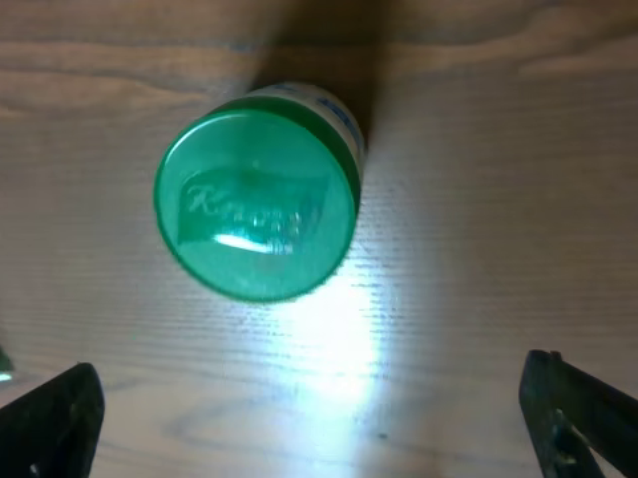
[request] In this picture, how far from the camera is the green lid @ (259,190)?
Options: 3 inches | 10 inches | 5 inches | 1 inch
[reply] 5 inches
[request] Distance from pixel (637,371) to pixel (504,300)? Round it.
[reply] 3 inches
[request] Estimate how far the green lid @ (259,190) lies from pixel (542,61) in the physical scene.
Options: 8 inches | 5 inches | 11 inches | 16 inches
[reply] 5 inches
